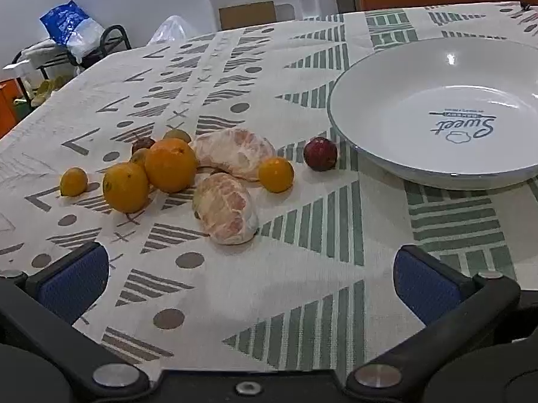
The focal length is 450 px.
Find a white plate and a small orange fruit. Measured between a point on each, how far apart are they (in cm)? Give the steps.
White plate: pixel (463, 113), depth ~ 33.6 cm
Small orange fruit: pixel (170, 159), depth ~ 34.0 cm
Offset across the image ~ 23.8 cm
Depth offset = 34.0 - 33.6 = 0.4 cm
Straight-line distance = sqrt(offset across the image**2 + depth offset**2) = sqrt(23.8**2 + 0.4**2) = 23.8 cm
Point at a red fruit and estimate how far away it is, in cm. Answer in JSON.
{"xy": [320, 153], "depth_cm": 32.3}
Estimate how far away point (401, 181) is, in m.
0.295
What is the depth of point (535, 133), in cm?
28.4
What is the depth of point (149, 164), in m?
0.343
